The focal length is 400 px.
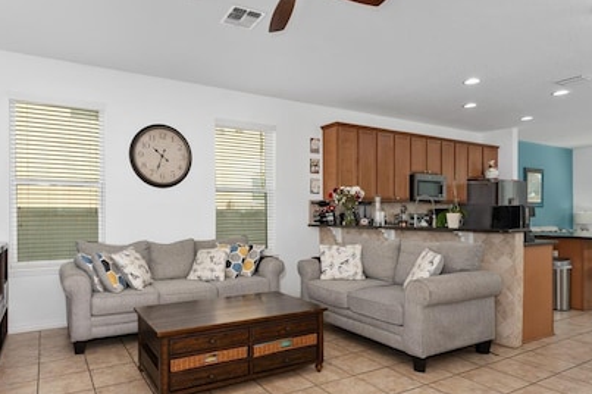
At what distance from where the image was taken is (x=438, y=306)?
3.20m

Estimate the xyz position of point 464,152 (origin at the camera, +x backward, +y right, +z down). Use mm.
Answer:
(-7483, 2859, -759)

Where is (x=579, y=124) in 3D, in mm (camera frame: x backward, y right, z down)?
(-7402, 4590, -1177)

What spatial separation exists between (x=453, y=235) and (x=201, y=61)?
3090 mm

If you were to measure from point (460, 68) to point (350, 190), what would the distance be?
182 cm

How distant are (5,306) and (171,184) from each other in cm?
204

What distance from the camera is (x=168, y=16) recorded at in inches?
122

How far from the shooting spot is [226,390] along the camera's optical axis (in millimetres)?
2641

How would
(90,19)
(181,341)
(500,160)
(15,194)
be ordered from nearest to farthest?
1. (181,341)
2. (90,19)
3. (15,194)
4. (500,160)

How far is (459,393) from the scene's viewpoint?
2.81m

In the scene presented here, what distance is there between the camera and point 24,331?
359cm

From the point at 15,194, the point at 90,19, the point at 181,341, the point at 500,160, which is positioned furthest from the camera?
the point at 500,160

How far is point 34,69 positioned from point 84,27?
101 cm

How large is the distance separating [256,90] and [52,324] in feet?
11.7

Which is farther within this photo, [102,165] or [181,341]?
[102,165]

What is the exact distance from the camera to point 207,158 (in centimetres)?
482

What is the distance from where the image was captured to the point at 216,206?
494cm

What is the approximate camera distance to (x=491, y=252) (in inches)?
159

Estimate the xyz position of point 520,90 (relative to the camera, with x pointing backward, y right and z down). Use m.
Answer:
(-5.40, 2.69, -1.29)

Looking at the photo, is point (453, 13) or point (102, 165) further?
point (102, 165)

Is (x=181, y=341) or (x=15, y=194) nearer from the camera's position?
(x=181, y=341)

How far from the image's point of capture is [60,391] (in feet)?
8.08

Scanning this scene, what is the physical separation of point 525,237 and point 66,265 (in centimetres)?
428
